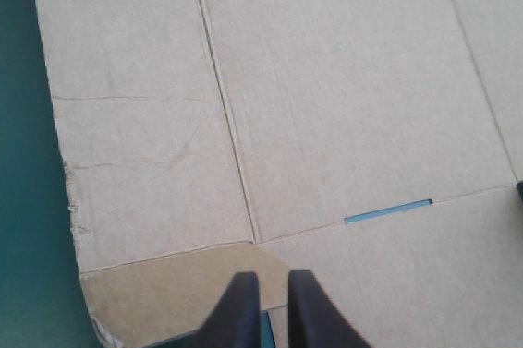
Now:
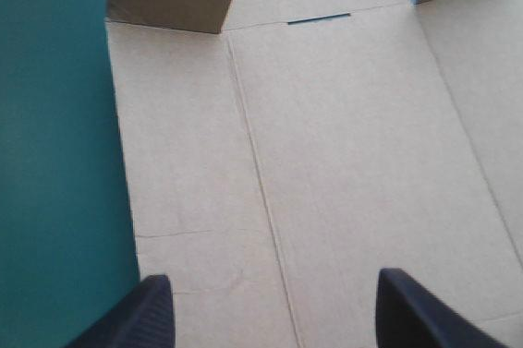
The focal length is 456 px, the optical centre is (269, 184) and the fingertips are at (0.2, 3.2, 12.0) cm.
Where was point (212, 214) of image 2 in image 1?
[150, 78]
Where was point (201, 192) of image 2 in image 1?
[137, 52]
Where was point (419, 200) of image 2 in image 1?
[394, 69]
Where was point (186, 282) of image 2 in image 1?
[117, 152]
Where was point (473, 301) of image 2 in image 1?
[447, 176]
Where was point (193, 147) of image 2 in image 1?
out of view
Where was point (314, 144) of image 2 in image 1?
[275, 4]
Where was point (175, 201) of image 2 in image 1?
[102, 60]
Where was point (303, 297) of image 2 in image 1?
[258, 174]
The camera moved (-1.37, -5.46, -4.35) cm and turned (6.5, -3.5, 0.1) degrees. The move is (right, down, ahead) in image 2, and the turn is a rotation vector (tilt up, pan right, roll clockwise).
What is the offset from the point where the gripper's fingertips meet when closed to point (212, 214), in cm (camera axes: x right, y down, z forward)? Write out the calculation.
Same point in image 1: (150, 78)
Lens distortion: small
Without the rotation = (150, 78) rotated by (-6.5, 3.5, -0.1) degrees = (181, 133)
Parallax in y = 133 - 214 = -81 px
Pixels from centre = 133 - 184 = -51 px
Depth = (focal length × move down - pixels from centre × move ahead) / parallax = (456 × (-5.46) - (-51) × (-4.35)) / (-81) = (-2489.76 - 221.85) / (-81) = -2711.61 / (-81) = 33.5 cm
Right of the camera = (x - centre x) × depth / focal length = (212 - 269) × 33.5 / 456 = -4.2 cm
Down from the camera = (y - centre y) × depth / focal length = (214 - 184) × 33.5 / 456 = 2.2 cm
Offset = (right, down, depth) - fingertips = (-4.2, 2.2, 33.5) - (0.2, 3.2, 12.0) = (-4.4, -1.0, 21.5) cm
Is that point where the fingertips would close? no
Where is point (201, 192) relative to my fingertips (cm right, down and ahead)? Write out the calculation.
Same point in image 1: (137, 52)
Lens distortion: small
Without the rotation = (137, 52) rotated by (-6.5, 3.5, -0.1) degrees = (169, 108)
Parallax in y = 108 - 192 = -84 px
Pixels from centre = 108 - 184 = -76 px
Depth = (focal length × move down - pixels from centre × move ahead) / parallax = (456 × (-5.46) - (-76) × (-4.35)) / (-84) = (-2489.76 - 330.6) / (-84) = -2820.36 / (-84) = 33.6 cm
Right of the camera = (x - centre x) × depth / focal length = (201 - 269) × 33.6 / 456 = -5.0 cm
Down from the camera = (y - centre y) × depth / focal length = (192 - 184) × 33.6 / 456 = 0.6 cm
Offset = (right, down, depth) - fingertips = (-5.0, 0.6, 33.6) - (0.2, 3.2, 12.0) = (-5.2, -2.6, 21.6) cm
Is that point where the fingertips would close? no
